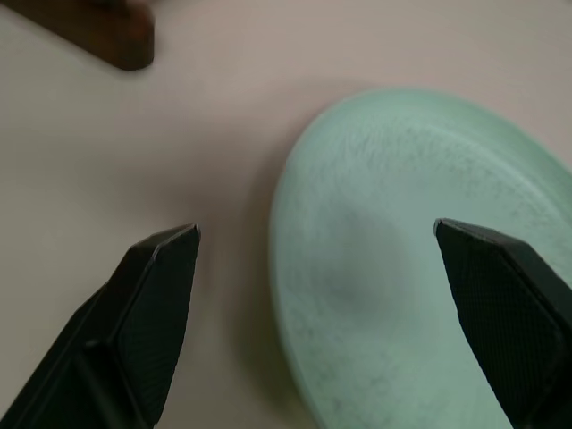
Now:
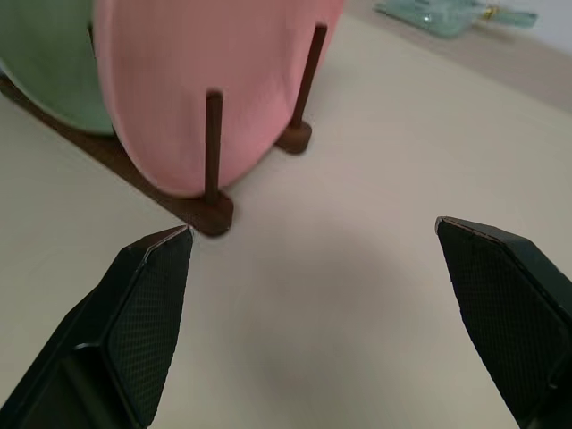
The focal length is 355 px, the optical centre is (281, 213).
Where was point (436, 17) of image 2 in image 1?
out of view
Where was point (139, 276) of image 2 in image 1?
on the gripper
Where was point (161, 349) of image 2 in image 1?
on the gripper
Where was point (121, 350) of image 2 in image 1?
on the gripper
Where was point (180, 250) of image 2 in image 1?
on the gripper
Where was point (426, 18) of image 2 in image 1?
out of view
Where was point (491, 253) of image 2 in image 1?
on the gripper
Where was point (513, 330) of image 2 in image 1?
on the gripper
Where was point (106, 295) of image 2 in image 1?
on the gripper
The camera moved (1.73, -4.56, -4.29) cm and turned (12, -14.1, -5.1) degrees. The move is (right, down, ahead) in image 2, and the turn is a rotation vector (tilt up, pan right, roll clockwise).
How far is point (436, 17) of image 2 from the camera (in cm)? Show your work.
In image 1: out of view, so can't triangulate
Depth: about 48.6 cm
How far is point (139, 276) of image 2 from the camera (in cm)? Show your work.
In image 1: it moves with the camera, so can't triangulate
Depth: about 6.7 cm
